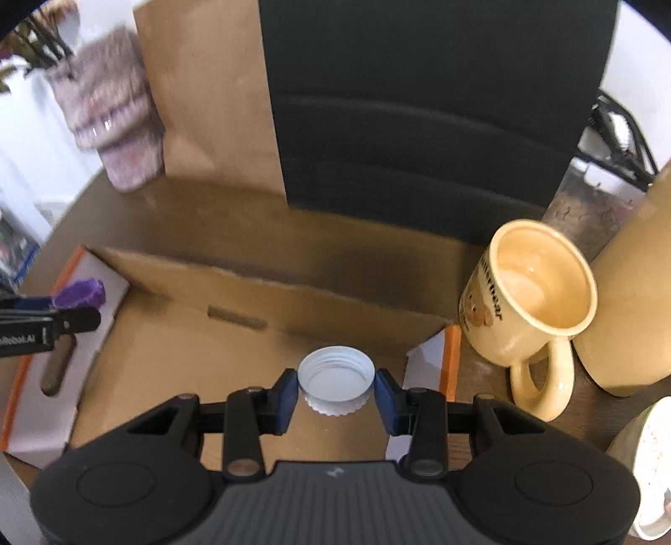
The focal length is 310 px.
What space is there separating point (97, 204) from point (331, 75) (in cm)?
41.7

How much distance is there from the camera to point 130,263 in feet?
0.76

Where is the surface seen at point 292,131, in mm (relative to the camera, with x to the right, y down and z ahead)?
(-40, -153, 246)

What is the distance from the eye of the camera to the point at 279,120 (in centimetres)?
23.8

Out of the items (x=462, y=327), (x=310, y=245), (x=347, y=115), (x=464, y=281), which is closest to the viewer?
(x=347, y=115)

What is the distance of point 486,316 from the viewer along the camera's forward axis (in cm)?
20.4

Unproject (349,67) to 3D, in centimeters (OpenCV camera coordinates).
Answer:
(0.9, -17.4, 18.1)

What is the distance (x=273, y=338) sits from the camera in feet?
0.82

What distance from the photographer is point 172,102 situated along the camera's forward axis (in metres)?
0.28

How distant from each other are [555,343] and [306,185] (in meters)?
0.26

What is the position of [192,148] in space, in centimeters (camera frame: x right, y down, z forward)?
(-18.2, -19.6, 33.0)

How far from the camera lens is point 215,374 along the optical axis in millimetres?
237

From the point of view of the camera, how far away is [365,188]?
0.28 m

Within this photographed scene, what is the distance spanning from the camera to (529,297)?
0.23 m

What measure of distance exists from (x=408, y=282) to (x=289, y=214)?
0.15m

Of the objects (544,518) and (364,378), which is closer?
(544,518)

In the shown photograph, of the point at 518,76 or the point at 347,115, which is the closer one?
the point at 518,76

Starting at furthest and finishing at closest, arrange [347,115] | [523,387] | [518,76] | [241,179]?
1. [241,179]
2. [347,115]
3. [523,387]
4. [518,76]

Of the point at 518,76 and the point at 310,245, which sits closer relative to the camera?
the point at 518,76

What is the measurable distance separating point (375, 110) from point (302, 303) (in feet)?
0.52

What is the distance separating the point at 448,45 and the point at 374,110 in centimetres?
8.1

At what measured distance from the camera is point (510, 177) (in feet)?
0.70

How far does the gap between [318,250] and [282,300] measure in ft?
0.32
